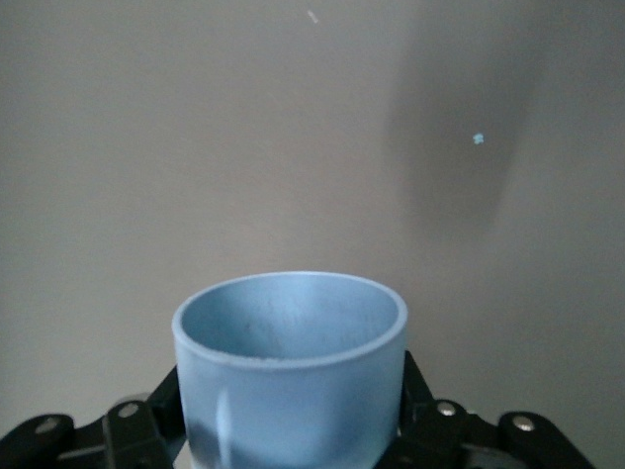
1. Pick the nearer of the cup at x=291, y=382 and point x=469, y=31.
The cup at x=291, y=382.
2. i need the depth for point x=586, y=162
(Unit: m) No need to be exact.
0.28m.
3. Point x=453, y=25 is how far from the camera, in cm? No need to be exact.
27cm.
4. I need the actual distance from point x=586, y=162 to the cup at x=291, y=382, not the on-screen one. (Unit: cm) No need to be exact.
29cm.
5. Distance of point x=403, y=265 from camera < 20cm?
Nope.
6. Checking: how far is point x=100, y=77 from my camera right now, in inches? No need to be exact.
12in.
